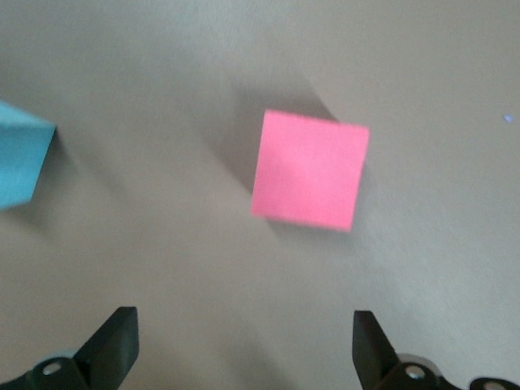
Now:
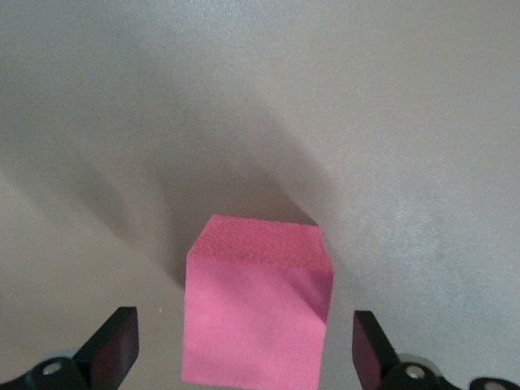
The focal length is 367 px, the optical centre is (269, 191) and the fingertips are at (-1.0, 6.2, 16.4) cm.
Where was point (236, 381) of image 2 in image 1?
[291, 214]
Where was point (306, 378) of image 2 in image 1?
[343, 214]
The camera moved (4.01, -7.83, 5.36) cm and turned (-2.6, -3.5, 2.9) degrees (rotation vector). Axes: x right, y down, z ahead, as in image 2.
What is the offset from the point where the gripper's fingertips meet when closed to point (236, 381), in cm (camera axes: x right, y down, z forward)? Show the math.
In image 1: (291, 214)
Lens distortion: small
With the camera's turn undone = (291, 214) rotated by (2.6, 3.5, -2.9) degrees = (314, 196)
Shift in y = 196 - 381 = -185 px
Pixels from centre = 196 - 191 = 5 px
Depth = (focal length × move down - pixels from centre × move ahead) / shift = (367 × (-7.83) - 5 × 5.36) / (-185) = (-2873.61 - 26.8) / (-185) = -2900.41 / (-185) = 15.7 cm
Right of the camera = (x - centre x) × depth / focal length = (236 - 269) × 15.7 / 367 = -1.4 cm
Down from the camera = (y - centre y) × depth / focal length = (381 - 191) × 15.7 / 367 = 8.1 cm
From the fingertips = (right, down, depth) - fingertips = (-1.4, 8.1, 15.7) - (-1.0, 6.2, 16.4) = (-0.4, 1.9, -0.7) cm
Between the fingers? no
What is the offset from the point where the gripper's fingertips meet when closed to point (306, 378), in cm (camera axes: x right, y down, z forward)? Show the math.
In image 1: (343, 214)
Lens distortion: small
With the camera's turn undone = (343, 214) rotated by (2.6, 3.5, -2.9) degrees = (367, 193)
Shift in y = 193 - 378 = -185 px
Pixels from centre = 193 - 191 = 2 px
Depth = (focal length × move down - pixels from centre × move ahead) / shift = (367 × (-7.83) - 2 × 5.36) / (-185) = (-2873.61 - 10.72) / (-185) = -2884.33 / (-185) = 15.6 cm
Right of the camera = (x - centre x) × depth / focal length = (306 - 269) × 15.6 / 367 = 1.6 cm
Down from the camera = (y - centre y) × depth / focal length = (378 - 191) × 15.6 / 367 = 7.9 cm
From the fingertips = (right, down, depth) - fingertips = (1.6, 7.9, 15.6) - (-1.0, 6.2, 16.4) = (2.6, 1.7, -0.8) cm
Between the fingers? maybe
